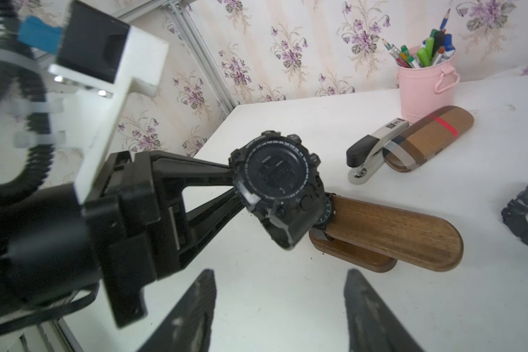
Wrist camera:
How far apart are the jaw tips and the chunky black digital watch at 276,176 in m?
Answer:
0.054m
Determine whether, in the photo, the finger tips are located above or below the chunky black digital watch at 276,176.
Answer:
below
